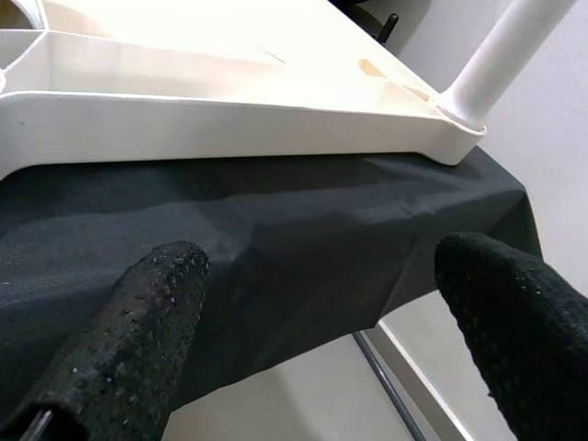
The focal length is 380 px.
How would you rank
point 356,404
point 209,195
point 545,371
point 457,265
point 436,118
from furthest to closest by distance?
point 356,404
point 436,118
point 209,195
point 457,265
point 545,371

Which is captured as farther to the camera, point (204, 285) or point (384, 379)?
point (384, 379)

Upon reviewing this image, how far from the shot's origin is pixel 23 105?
0.413 feet

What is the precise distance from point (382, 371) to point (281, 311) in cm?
83.9

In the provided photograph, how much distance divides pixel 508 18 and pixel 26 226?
308 mm

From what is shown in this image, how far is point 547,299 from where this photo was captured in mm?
65

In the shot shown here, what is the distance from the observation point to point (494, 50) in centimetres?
27.0

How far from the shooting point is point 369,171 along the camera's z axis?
261 mm

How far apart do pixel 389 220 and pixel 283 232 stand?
7.6cm

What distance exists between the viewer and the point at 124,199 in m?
0.161

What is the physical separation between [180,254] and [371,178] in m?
0.191

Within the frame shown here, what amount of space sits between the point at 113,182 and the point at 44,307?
0.208ft

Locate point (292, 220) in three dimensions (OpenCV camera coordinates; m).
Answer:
(-0.003, 0.000, 0.195)

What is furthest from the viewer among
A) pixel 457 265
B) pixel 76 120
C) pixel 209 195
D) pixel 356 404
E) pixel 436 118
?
pixel 356 404

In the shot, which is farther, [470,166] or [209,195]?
[470,166]

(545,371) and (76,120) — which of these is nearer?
(545,371)

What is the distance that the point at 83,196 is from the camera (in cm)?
15.3

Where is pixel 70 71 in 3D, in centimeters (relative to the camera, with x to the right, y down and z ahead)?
(-10.7, -7.0, 17.4)

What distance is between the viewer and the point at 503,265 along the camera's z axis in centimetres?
7.6

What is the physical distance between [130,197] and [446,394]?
96.3 cm

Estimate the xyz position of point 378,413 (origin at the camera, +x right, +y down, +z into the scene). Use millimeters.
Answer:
(183, 447, 860)

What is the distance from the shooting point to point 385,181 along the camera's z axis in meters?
0.261

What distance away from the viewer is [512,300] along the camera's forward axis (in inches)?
2.79
